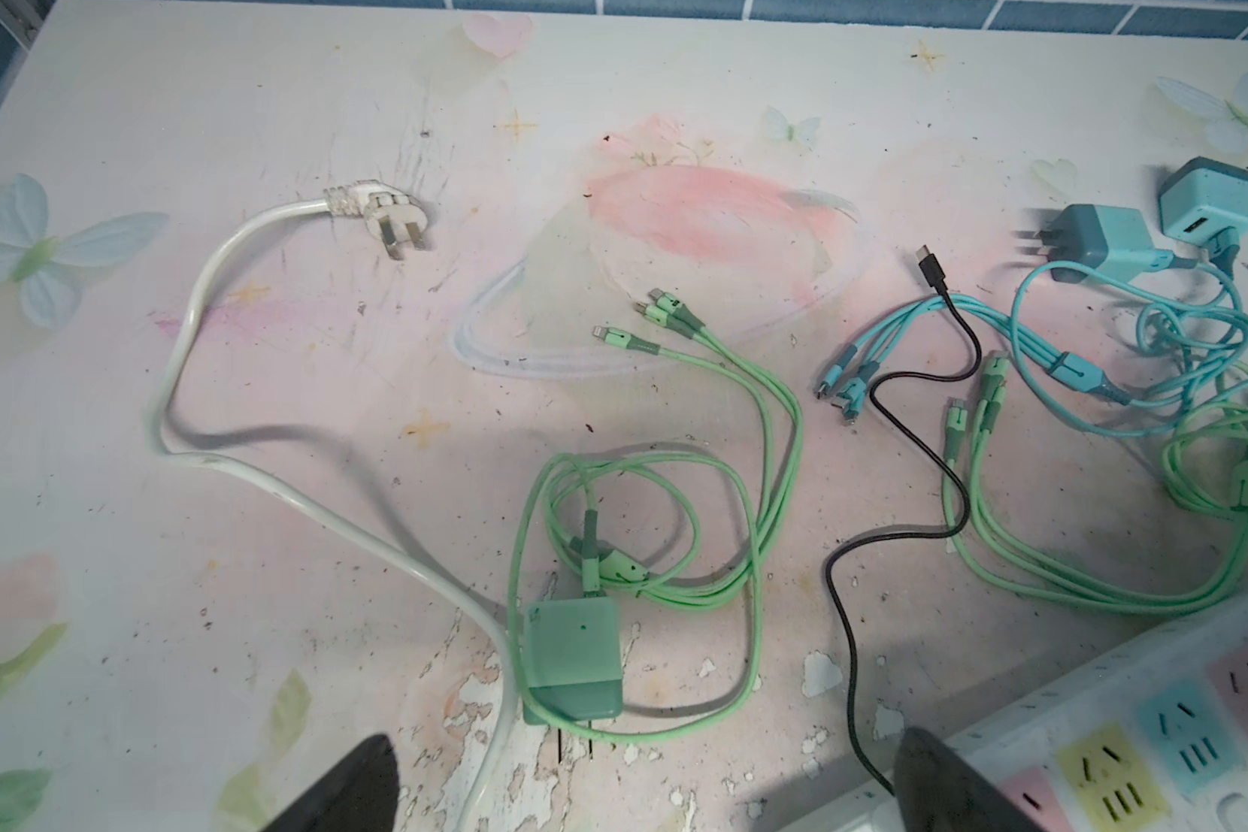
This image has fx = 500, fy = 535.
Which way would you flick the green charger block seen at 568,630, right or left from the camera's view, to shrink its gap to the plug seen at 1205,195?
right
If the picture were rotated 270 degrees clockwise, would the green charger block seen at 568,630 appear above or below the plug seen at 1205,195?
below
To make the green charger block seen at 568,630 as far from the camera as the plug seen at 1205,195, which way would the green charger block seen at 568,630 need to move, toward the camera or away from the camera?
away from the camera
